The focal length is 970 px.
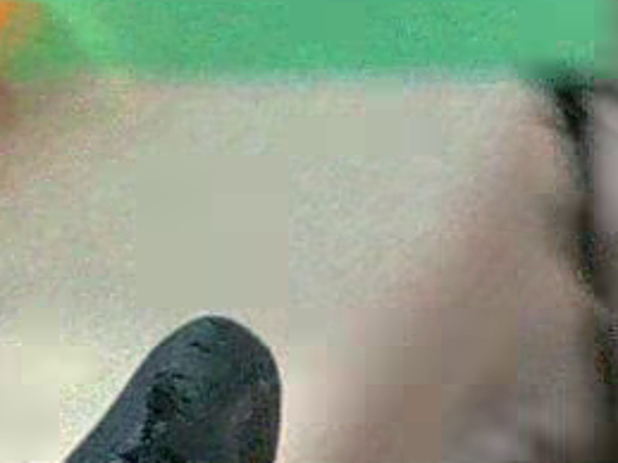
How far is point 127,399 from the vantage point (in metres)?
0.084

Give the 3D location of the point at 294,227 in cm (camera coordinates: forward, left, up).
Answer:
(40.3, 0.5, 0.1)

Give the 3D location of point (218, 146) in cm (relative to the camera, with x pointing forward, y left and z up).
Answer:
(48.7, 4.3, 4.1)

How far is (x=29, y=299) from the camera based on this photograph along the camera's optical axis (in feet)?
1.307

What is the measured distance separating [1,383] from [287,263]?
0.358 feet

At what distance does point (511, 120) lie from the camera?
0.439 metres

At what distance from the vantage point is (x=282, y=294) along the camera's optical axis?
36.2 centimetres

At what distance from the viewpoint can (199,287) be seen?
14.90 inches

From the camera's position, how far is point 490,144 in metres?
0.424

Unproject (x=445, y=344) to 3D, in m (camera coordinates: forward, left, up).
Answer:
(0.383, -0.054, -0.046)

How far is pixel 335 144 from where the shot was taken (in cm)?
45.8

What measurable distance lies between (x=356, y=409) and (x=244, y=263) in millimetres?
89

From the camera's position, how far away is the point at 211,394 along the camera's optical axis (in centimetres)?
8.7

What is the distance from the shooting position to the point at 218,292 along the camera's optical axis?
14.72 inches
